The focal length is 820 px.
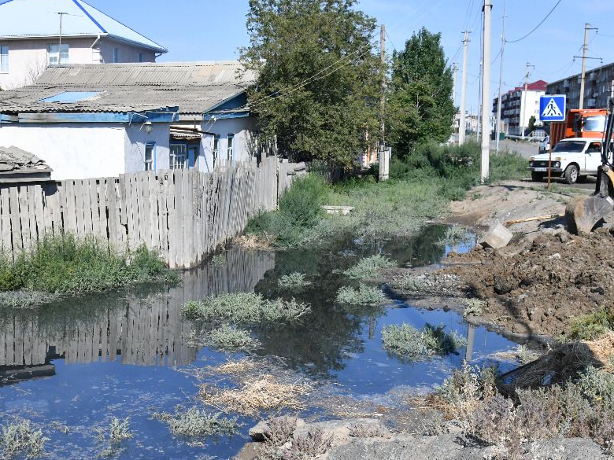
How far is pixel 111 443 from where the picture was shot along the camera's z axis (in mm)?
6784

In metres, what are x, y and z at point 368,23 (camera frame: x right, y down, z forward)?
(2.24, -7.80, 31.76)

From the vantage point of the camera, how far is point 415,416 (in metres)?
7.87

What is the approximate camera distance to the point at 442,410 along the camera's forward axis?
794cm

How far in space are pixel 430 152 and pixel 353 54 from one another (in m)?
8.84

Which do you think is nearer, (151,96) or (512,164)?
(151,96)

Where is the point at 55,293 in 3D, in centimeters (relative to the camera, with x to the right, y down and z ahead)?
(-401, 101, 1264)

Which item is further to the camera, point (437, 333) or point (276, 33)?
point (276, 33)

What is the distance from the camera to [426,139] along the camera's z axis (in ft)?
143

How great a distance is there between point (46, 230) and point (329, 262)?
20.5 feet

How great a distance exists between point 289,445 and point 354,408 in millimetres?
1437

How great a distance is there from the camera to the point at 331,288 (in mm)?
14398

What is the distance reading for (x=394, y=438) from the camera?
271 inches

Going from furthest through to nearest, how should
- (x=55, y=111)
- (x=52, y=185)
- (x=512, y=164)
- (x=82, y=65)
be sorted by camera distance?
(x=512, y=164), (x=82, y=65), (x=55, y=111), (x=52, y=185)

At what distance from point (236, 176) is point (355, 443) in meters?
13.8

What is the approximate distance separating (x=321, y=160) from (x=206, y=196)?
15.3m

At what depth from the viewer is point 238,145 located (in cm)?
2703

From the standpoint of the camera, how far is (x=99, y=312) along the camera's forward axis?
11.9m

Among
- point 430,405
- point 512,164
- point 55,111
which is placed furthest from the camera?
point 512,164

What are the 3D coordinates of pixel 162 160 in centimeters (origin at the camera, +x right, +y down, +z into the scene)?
(-353, -170, 1972)

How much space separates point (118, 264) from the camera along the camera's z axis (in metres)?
14.1

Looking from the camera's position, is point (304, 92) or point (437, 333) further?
point (304, 92)

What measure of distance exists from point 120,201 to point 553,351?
853cm
